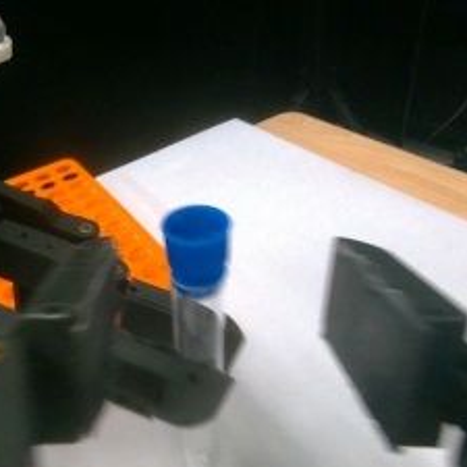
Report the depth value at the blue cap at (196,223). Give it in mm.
The camera is 110 millimetres from the blue cap at (196,223).
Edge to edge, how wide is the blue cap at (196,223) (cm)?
It's about 1.4 centimetres across.
